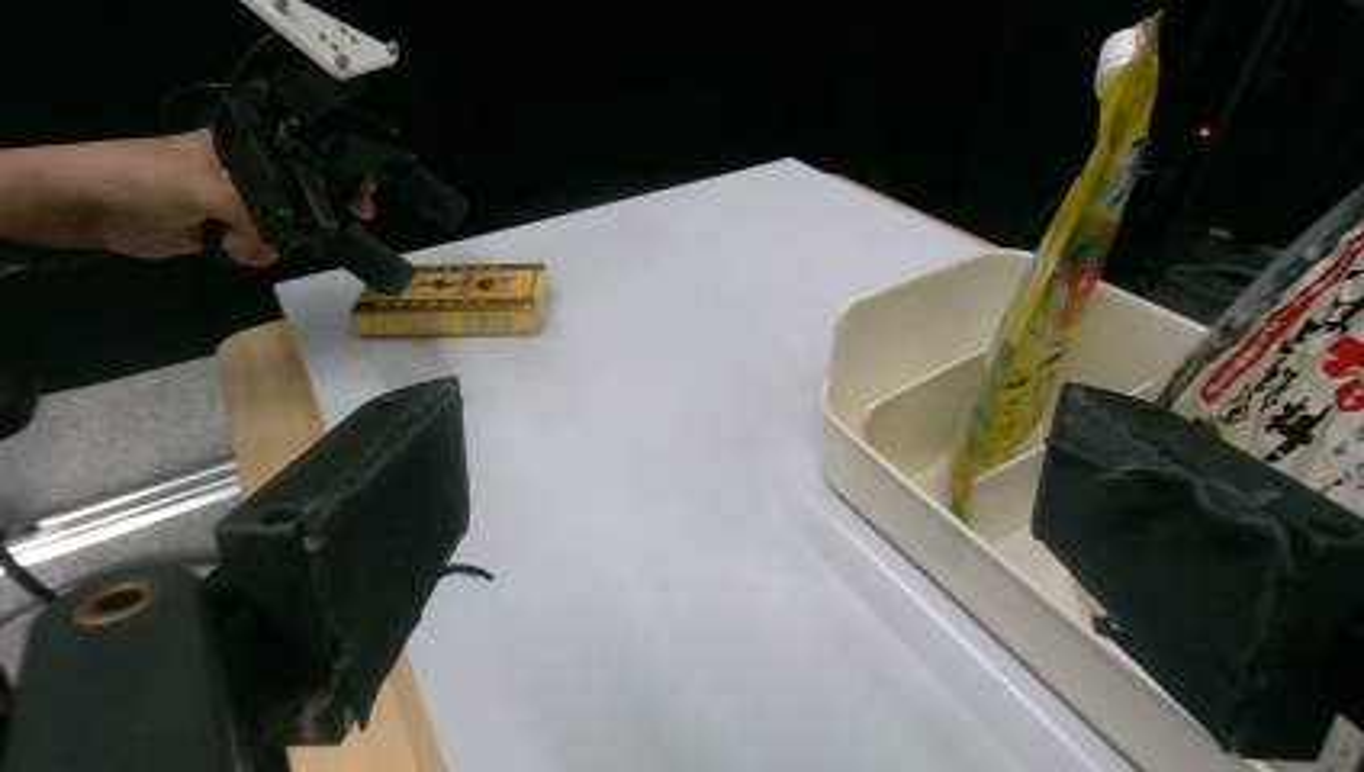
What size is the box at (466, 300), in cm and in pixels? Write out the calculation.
Physical span ≈ 12.2 cm
Endpoints: (358, 300), (542, 300)
Span in the image = 542 − 358 = 184 px
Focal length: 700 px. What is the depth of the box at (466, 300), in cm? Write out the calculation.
Distance from the camera = focal length × physical span / span in the image = 700 × 12.2 / 184 = 46.4 cm
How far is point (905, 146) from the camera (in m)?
1.659
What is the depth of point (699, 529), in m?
0.333
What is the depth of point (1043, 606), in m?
0.244
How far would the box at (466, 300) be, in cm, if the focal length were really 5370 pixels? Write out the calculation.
Distance from the camera = focal length × physical span / span in the image = 5370 × 12.2 / 184 = 356.1 cm
